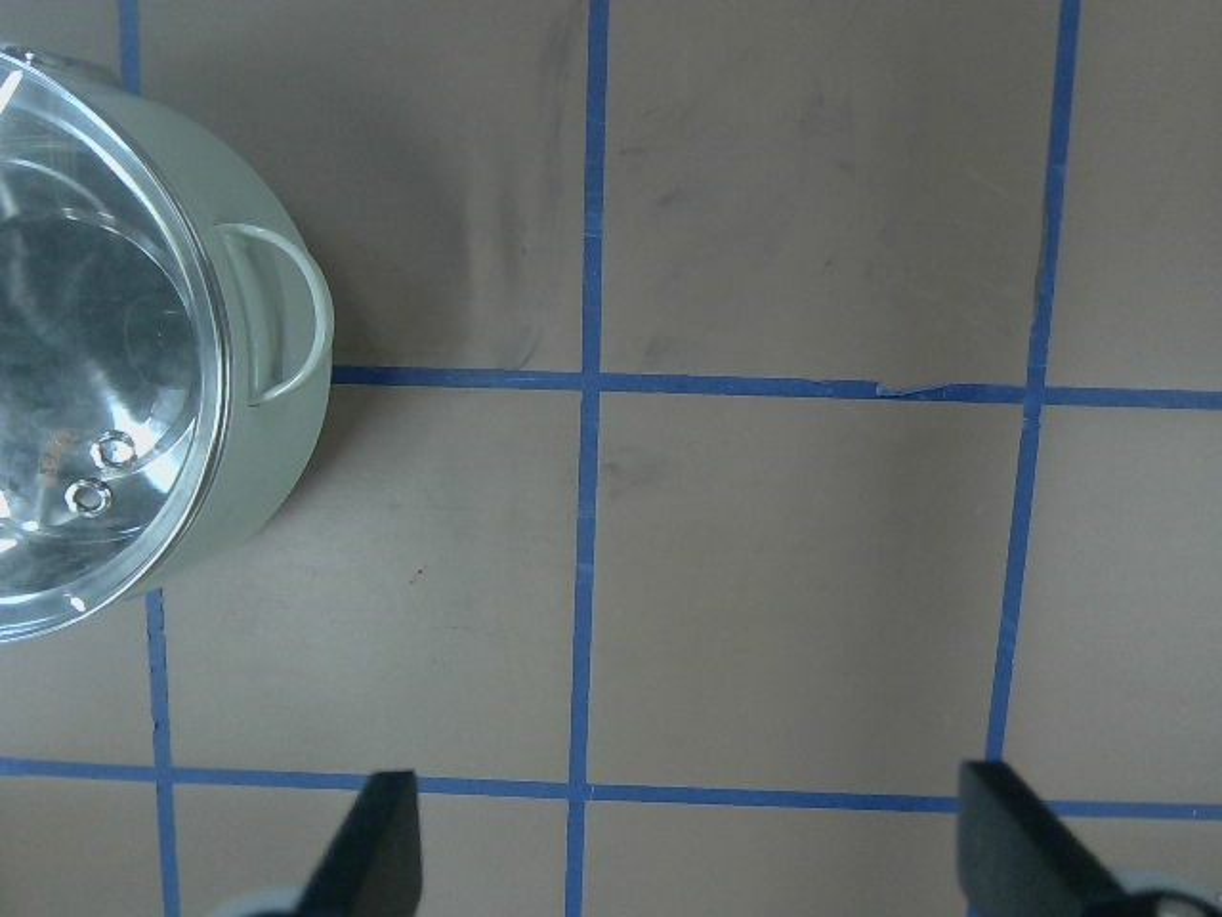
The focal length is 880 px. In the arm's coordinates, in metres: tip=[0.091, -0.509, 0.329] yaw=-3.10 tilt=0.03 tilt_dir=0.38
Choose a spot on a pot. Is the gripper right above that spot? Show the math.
Pot: pixel (167, 300)
Where the gripper would land: (657, 503)
Error right in the picture ≈ -0.238 m
Error up in the picture ≈ 0.109 m
Picture right, in the arm's axes = (cos(yaw), sin(yaw)) = (cos(-3.10), sin(-3.10)) = (-0.999, -0.042)
Picture up, in the arm's axes = (-sin(yaw), cos(yaw)) = (0.042, -0.999)
Move = error right * picture right + error up * picture up = -0.238 * (-0.999, -0.042) + 0.109 * (0.042, -0.999) = (0.242, -0.099) m
New position = tip + move = (0.091, -0.509) + (0.242, -0.099) = (0.333, -0.608) m
Length of the move = sqrt(0.242^2 + (-0.099)^2) = 0.261 m
Lined up (within 0.02 m)? 0.261 >= 0.02, so no
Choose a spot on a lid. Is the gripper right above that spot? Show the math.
Lid: pixel (111, 363)
Where the gripper would land: (657, 503)
Error right in the picture ≈ -0.268 m
Error up in the picture ≈ 0.079 m
Picture right, in the arm's axes = (cos(yaw), sin(yaw)) = (cos(-3.10), sin(-3.10)) = (-0.999, -0.042)
Picture up, in the arm's axes = (-sin(yaw), cos(yaw)) = (0.042, -0.999)
Move = error right * picture right + error up * picture up = -0.268 * (-0.999, -0.042) + 0.079 * (0.042, -0.999) = (0.271, -0.068) m
New position = tip + move = (0.091, -0.509) + (0.271, -0.068) = (0.362, -0.577) m
Length of the move = sqrt(0.271^2 + (-0.068)^2) = 0.279 m
Lined up (within 0.02 m)? 0.279 >= 0.02, so no
